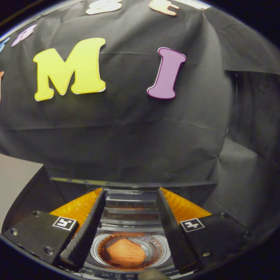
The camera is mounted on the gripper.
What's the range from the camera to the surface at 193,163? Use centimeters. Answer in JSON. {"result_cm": 64.5}
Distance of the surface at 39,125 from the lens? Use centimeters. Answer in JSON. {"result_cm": 49.4}
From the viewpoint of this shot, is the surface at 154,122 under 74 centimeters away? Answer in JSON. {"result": true}
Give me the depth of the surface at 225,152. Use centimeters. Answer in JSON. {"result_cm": 55.4}
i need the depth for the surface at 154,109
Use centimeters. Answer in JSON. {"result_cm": 55.0}
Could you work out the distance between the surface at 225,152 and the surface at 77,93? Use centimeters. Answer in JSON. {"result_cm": 78.9}
